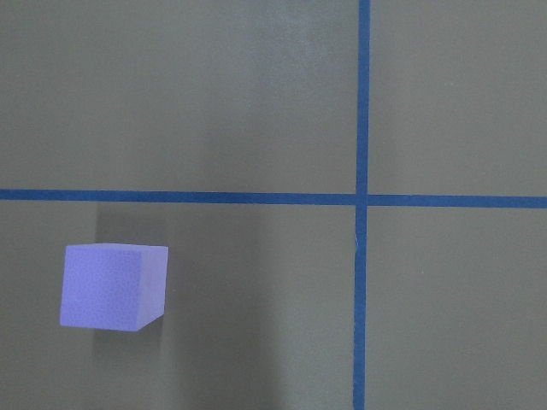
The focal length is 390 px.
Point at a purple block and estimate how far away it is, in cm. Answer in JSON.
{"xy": [112, 288], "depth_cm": 29.7}
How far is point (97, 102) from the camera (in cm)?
36.6
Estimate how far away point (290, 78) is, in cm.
35.8
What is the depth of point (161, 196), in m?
0.36
